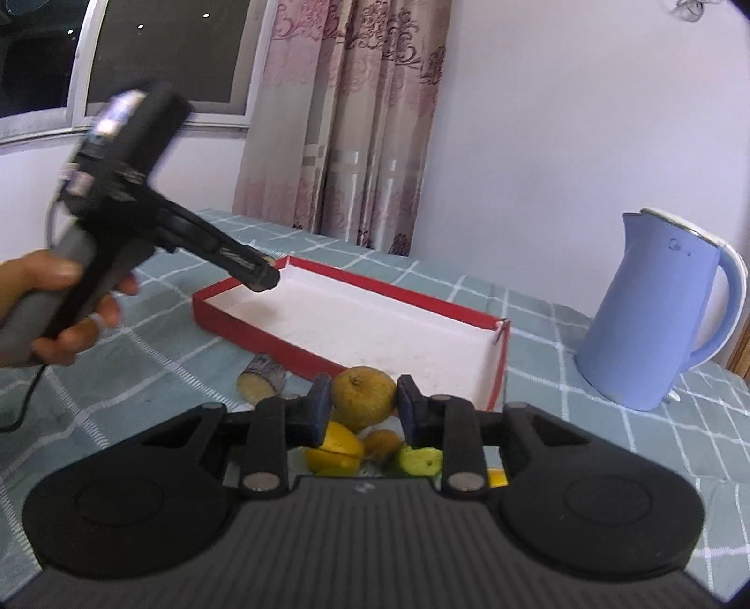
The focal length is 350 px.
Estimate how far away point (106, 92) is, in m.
0.657
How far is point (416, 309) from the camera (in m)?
0.441
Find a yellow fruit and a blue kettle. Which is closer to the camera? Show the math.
Yellow fruit: pixel (363, 394), depth ~ 13.1 cm
Blue kettle: pixel (639, 341), depth ~ 31.0 cm
Compare the depths: 13.1 < 31.0
Answer: yellow fruit
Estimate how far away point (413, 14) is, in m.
0.895
